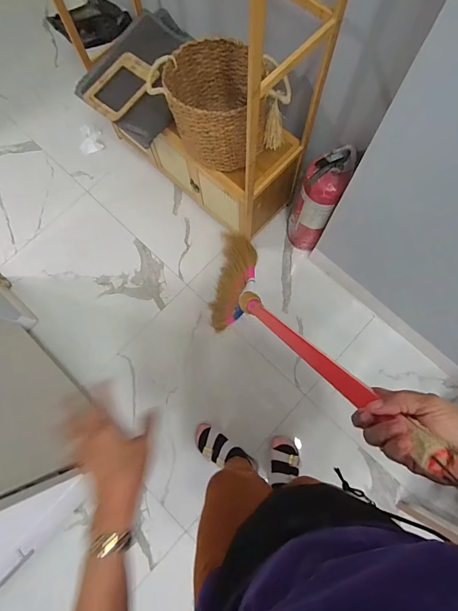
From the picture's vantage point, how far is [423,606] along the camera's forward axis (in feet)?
0.680

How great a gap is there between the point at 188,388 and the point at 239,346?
0.264 m

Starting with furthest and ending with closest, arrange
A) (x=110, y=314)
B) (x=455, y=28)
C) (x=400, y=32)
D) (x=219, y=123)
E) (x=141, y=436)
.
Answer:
(x=110, y=314), (x=219, y=123), (x=400, y=32), (x=455, y=28), (x=141, y=436)

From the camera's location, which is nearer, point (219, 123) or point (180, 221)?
point (219, 123)

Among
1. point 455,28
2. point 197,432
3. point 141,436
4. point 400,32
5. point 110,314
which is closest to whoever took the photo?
point 141,436

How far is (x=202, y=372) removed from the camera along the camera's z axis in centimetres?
127.9

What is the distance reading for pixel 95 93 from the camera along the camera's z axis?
111.4cm

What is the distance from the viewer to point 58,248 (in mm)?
1373

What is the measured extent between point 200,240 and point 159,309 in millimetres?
316

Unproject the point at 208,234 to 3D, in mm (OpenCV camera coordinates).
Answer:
(-80, -282, 1366)

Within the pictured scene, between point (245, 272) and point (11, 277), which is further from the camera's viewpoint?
point (11, 277)

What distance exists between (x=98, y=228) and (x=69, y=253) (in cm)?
14.8

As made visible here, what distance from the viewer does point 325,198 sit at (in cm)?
99.8

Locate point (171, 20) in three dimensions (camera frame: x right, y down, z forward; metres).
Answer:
(-0.191, -0.952, 1.152)

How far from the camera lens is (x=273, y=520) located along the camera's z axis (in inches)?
15.85

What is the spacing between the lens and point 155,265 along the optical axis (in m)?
1.351

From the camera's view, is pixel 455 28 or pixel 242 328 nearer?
pixel 455 28

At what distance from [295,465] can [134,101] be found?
1.265m

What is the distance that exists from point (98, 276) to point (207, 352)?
520mm

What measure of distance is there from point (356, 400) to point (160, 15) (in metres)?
1.377

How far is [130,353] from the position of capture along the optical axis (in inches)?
49.91

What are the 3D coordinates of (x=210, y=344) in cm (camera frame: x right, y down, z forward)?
(-7.0, 14.5, 129.6)

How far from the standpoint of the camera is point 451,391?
118.8cm
